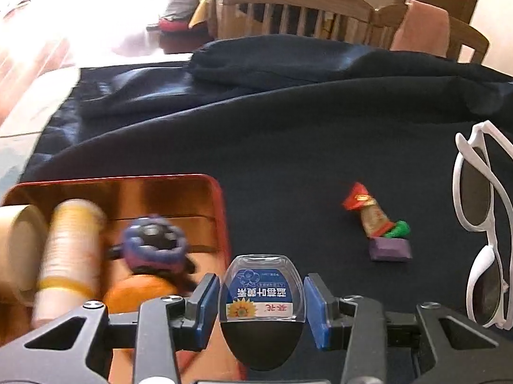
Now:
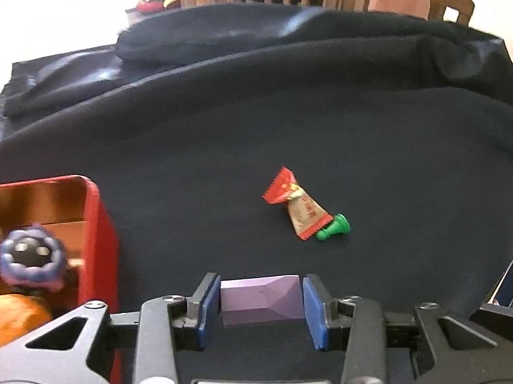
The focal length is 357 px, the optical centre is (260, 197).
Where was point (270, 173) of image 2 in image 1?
[343, 186]
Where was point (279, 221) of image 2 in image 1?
[351, 226]
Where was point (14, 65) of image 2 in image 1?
[82, 70]
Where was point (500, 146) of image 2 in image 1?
out of view
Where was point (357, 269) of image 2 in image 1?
[415, 265]
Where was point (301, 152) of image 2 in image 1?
[363, 171]
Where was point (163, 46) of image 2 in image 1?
[235, 69]
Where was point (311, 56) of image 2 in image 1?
[368, 90]
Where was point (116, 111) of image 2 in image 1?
[208, 123]
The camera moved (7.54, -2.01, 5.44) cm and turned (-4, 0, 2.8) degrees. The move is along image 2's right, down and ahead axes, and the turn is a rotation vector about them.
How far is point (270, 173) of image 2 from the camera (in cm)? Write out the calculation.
Same point in image 1: (343, 186)
Lens distortion: small
With the camera's turn undone = (343, 186) rotated by (4, 0, -2.8) degrees = (342, 157)
Shift in x = 342 - 270 = 72 px
Pixels from centre = 342 - 260 = 82 px
Depth = (focal length * move right - pixels from centre * move ahead) / shift = (357 * 7.54 - 82 * 5.44) / 72 = (2691.78 - 446.08) / 72 = 2245.7 / 72 = 31.2 cm
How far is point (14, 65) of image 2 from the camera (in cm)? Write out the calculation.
Same point in image 1: (82, 70)
Lens distortion: too large to triangulate
Estimated depth ~ 39.4 cm
